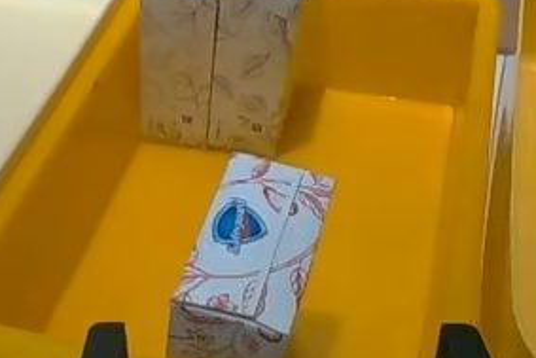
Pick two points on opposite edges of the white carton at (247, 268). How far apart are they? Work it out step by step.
Actual size ≈ 3.4 cm
Endpoints: (191, 252), (306, 285)
Size in pixels = √((306 - 191)² + (285 - 252)²) = 120 px
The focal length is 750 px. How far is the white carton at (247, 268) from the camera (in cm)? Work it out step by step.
Distance from the camera = focal length · actual size / size in pixels = 750 · 3.4 / 120 = 21.2 cm
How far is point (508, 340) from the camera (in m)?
0.194
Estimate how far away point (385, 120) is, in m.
0.402
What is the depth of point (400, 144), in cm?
39.0
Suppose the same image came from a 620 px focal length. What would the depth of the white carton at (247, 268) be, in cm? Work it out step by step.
Distance from the camera = focal length · actual size / size in pixels = 620 · 3.4 / 120 = 17.6 cm
